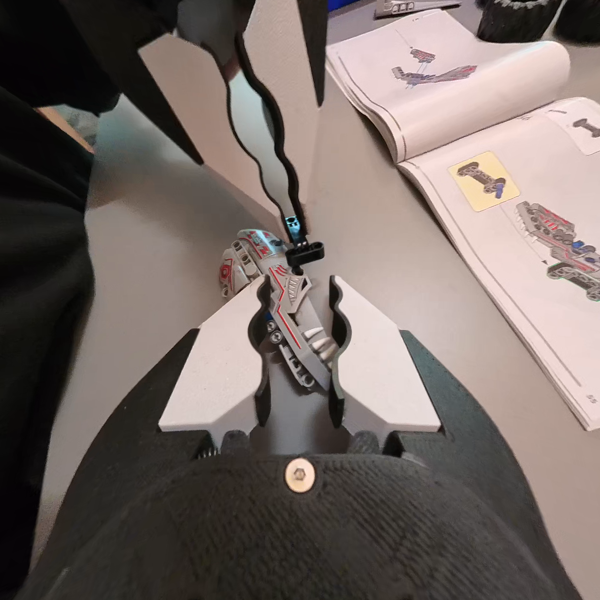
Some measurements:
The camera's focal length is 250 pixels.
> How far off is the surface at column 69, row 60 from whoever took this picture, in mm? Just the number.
197
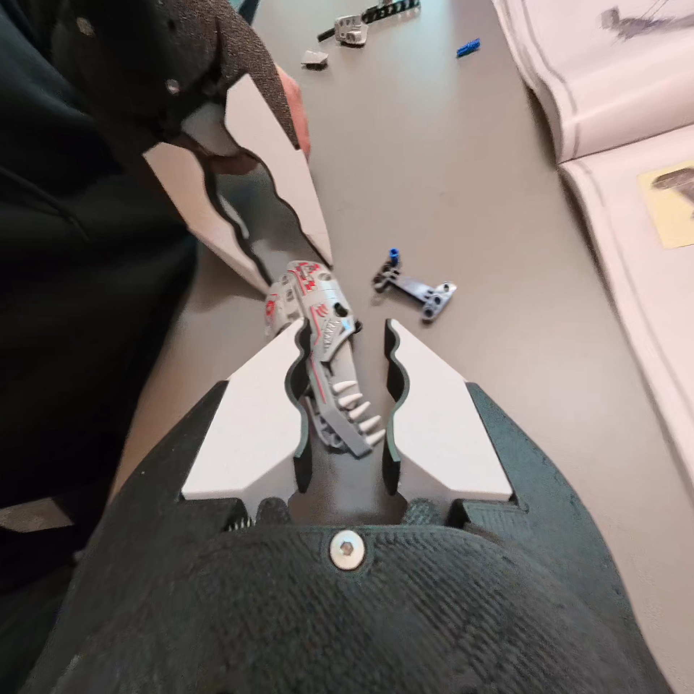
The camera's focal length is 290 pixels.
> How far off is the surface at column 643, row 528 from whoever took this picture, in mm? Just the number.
101
